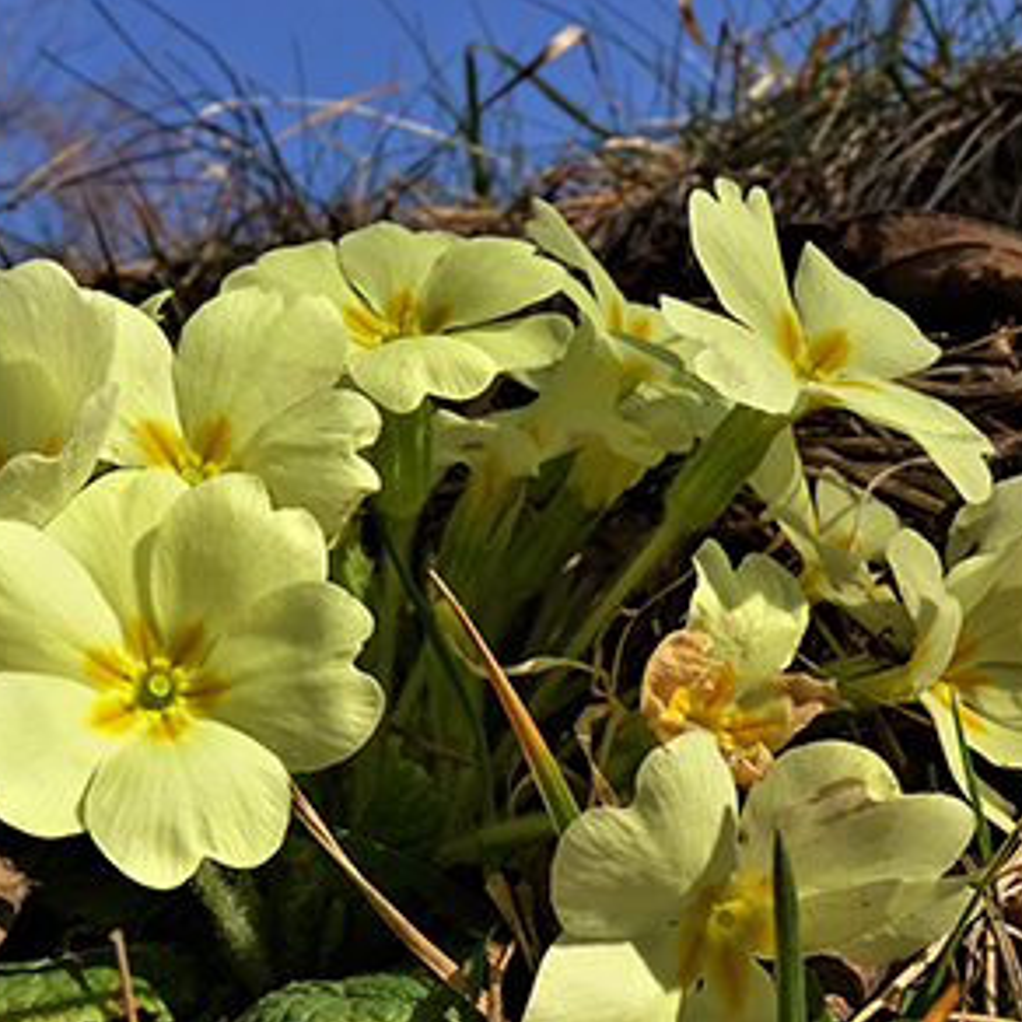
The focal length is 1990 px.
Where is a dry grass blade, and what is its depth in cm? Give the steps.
Location: (386, 908)
Edge pixels: (292, 785), (484, 1013)
Size in the image = sqrt((484 - 292)**2 + (1013 - 785)**2) = 298 px
Physical size ~ 2.2 cm
Depth = focal length * physical size / size in the image = 1990 * 2.2 / 298 = 14.7 cm
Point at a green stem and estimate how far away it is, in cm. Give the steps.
Location: (680, 519)
Edge pixels: (533, 712), (764, 414)
Size in the image = sqrt((764 - 533)**2 + (712 - 414)**2) = 377 px
Physical size ~ 3.0 cm
Depth = focal length * physical size / size in the image = 1990 * 3.0 / 377 = 15.8 cm
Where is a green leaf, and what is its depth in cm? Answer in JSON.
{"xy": [337, 1013], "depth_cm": 13.9}
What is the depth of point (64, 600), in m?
0.133
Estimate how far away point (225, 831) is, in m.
0.128
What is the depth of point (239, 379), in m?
0.148
